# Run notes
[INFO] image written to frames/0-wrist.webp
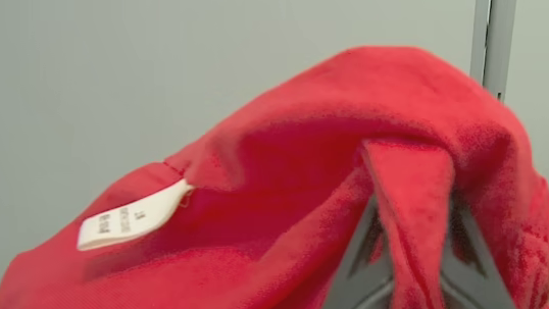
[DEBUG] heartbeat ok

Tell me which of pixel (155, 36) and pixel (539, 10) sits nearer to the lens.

pixel (155, 36)

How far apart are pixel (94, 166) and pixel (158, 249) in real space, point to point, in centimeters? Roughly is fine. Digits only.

43

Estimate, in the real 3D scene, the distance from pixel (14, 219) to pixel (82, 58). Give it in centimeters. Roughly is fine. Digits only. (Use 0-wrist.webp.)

17

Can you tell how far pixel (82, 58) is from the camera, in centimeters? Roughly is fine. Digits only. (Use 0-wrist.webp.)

52

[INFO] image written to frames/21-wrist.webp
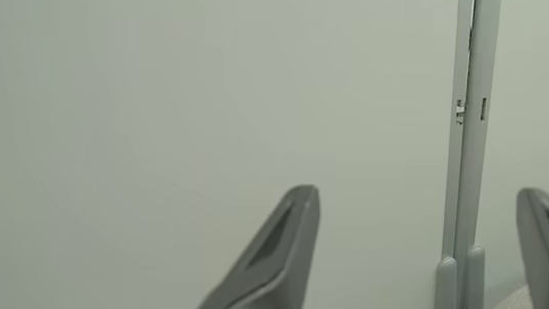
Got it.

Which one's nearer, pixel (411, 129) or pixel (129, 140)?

pixel (129, 140)

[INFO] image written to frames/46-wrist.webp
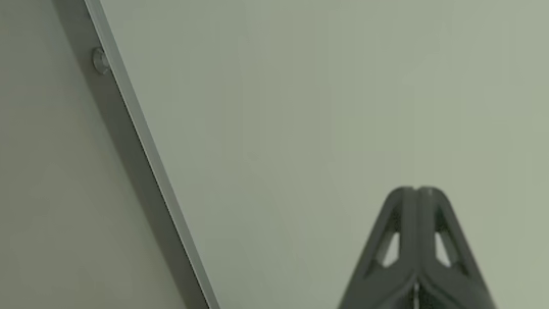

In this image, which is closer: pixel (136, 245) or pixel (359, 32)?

pixel (359, 32)

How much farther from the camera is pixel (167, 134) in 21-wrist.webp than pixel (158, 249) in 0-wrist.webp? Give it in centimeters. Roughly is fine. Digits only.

40

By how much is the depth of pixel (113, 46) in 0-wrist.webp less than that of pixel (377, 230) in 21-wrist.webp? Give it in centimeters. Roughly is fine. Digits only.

18

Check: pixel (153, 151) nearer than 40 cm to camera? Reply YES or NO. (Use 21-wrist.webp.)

NO

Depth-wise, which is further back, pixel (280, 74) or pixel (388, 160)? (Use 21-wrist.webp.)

pixel (388, 160)

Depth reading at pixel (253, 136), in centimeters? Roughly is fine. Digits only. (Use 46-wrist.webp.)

71

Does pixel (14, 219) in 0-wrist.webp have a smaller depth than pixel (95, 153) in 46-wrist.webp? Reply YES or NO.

YES

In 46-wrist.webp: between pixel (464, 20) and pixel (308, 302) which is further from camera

pixel (308, 302)

